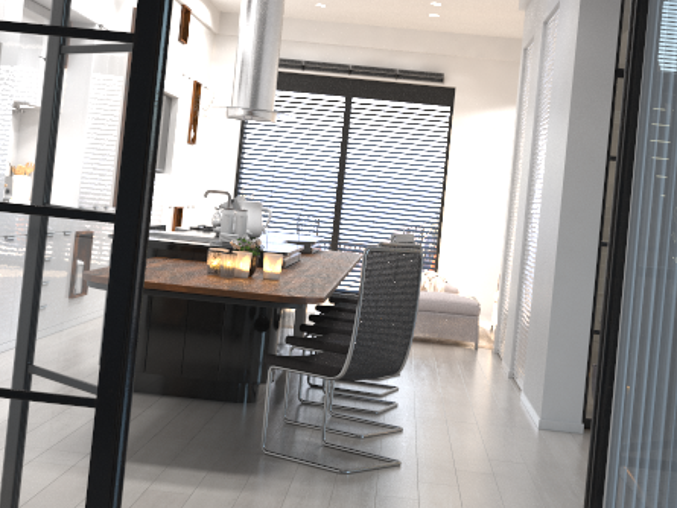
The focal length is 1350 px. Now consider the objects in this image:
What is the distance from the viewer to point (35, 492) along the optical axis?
3850 mm

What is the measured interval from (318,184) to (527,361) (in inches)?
308

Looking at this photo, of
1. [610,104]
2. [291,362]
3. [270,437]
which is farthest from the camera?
[610,104]

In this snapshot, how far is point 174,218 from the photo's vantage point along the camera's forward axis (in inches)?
583

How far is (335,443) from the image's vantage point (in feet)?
22.3

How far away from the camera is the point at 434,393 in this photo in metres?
9.01

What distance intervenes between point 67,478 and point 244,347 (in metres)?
3.76

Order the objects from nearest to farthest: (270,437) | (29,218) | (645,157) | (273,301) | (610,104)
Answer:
(645,157), (29,218), (273,301), (270,437), (610,104)

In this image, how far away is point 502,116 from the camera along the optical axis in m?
16.2

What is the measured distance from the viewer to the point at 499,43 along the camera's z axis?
16109 mm

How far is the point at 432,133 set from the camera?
655 inches

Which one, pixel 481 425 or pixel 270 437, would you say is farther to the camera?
pixel 481 425

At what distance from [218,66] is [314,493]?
11.3 meters

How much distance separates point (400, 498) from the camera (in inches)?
225

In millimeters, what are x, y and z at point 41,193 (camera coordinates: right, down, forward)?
(-842, -171, 3818)

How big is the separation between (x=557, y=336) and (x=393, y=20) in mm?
8315

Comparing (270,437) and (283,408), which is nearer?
(270,437)

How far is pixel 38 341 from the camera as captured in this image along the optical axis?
12.6 ft

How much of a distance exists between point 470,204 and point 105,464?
41.6 feet

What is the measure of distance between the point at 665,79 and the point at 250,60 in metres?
7.12

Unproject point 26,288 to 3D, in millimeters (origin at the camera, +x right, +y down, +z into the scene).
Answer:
(-884, 96, 3830)

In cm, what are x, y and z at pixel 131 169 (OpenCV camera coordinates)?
(-58, -24, 379)
